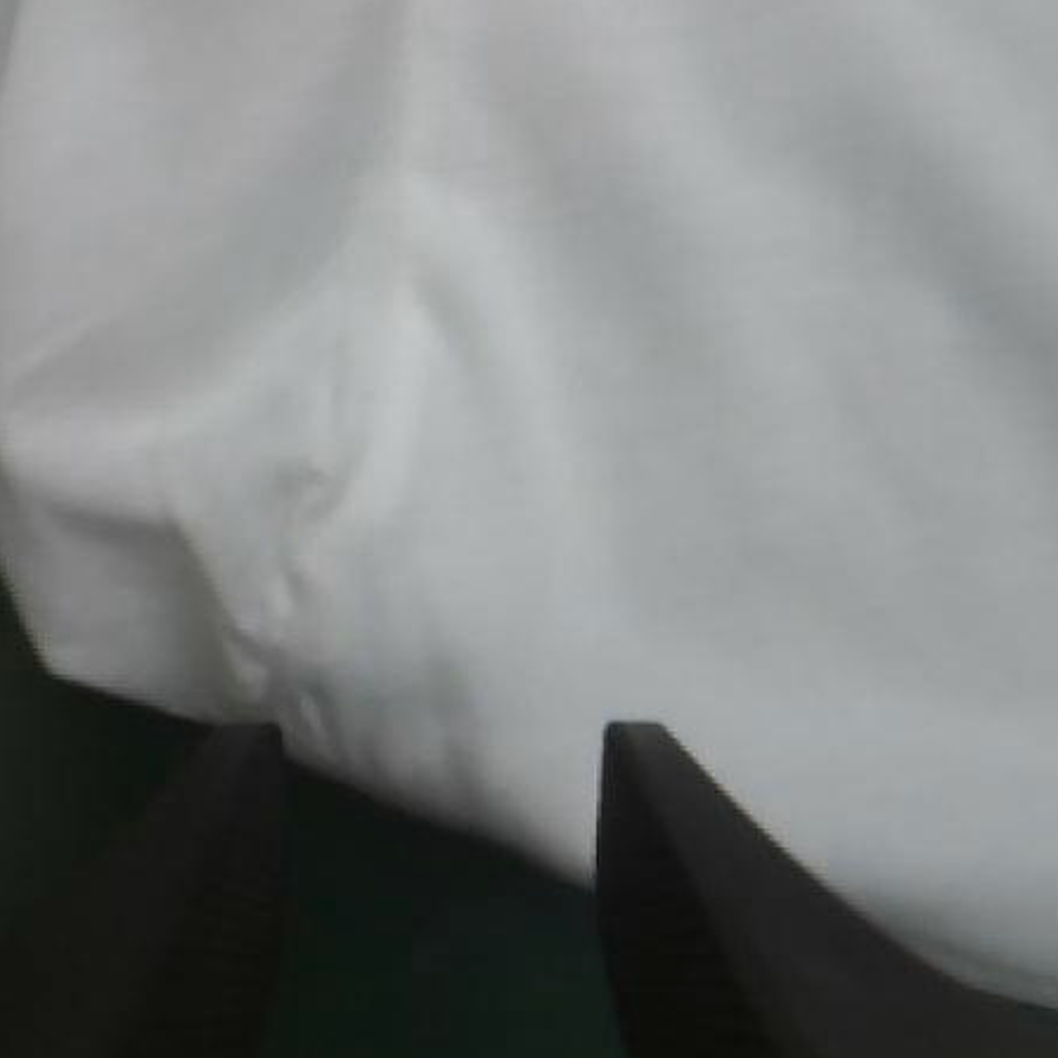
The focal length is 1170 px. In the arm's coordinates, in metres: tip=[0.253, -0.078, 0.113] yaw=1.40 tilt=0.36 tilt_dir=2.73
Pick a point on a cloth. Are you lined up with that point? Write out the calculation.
Cloth: pixel (474, 372)
Spot straight below the gripper: (433, 743)
Offset right in the image ≈ 0.008 m
Offset up in the image ≈ 0.048 m
Image right, in the arm's axes = (cos(yaw), sin(yaw)) = (cos(1.40), sin(1.40)) = (0.170, 0.985)
Image up, in the arm's axes = (-sin(yaw), cos(yaw)) = (-0.985, 0.170)
Move = offset right × image right + offset up × image up = 0.008 × (0.170, 0.985) + 0.048 × (-0.985, 0.170) = (-0.046, 0.016) m
Goal = tip + move = (0.253, -0.078) + (-0.046, 0.016) = (0.207, -0.062) m
Length of the move = √((-0.046)² + 0.016²) = 0.049 m
Lined up (within 0.02 m)? 0.049 ≥ 0.02, so no
